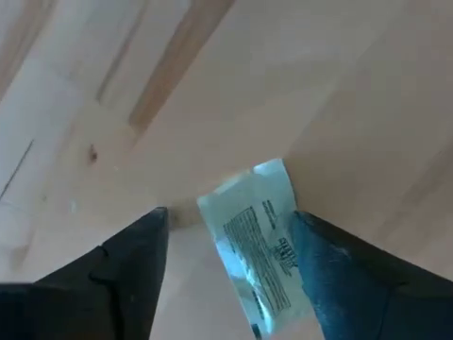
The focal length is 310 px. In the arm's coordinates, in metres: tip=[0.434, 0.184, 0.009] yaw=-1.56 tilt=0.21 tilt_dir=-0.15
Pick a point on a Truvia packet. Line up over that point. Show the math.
Truvia packet: at (249, 207)
Going straight down, the gripper lands at: (233, 222)
Error right in the picture: about 0.006 m
Error up in the picture: about 0.006 m
Picture right, in the arm's axes = (cos(yaw), sin(yaw)) = (cos(-1.56), sin(-1.56)) = (0.011, -1.000)
Picture up, in the arm's axes = (-sin(yaw), cos(yaw)) = (1.000, 0.011)
Move = error right * picture right + error up * picture up = 0.006 * (0.011, -1.000) + 0.006 * (1.000, 0.011) = (0.006, -0.006) m
New position = tip + move = (0.434, 0.184) + (0.006, -0.006) = (0.440, 0.178) m
Length of the move = sqrt(0.006^2 + (-0.006)^2) = 0.008 m
Lined up before moving (within 0.02 m)? 0.008 < 0.02, so yes
